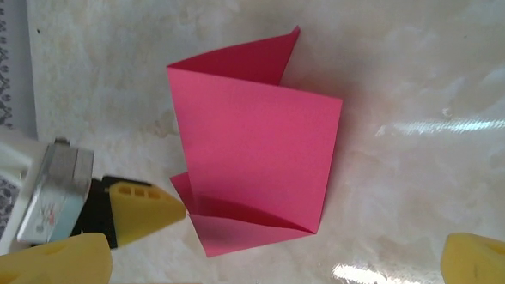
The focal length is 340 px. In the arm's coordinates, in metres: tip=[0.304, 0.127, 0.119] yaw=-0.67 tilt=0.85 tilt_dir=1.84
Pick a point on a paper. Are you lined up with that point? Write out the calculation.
Paper: at (258, 137)
Going straight down, the gripper lands at: (416, 191)
Offset right in the image ~ -0.071 m
Offset up in the image ~ 0.028 m
Image right, in the arm's axes = (cos(yaw), sin(yaw)) = (cos(-0.67), sin(-0.67)) = (0.784, -0.621)
Image up, in the arm's axes = (-sin(yaw), cos(yaw)) = (0.621, 0.784)
Move = offset right * image right + offset up * image up = -0.071 * (0.784, -0.621) + 0.028 * (0.621, 0.784) = (-0.038, 0.066) m
Goal = tip + move = (0.304, 0.127) + (-0.038, 0.066) = (0.266, 0.193) m
Distance to move = sqrt((-0.038)**2 + 0.066**2) = 0.076 m
Lined up (within 0.02 m)? 0.076 >= 0.02, so no
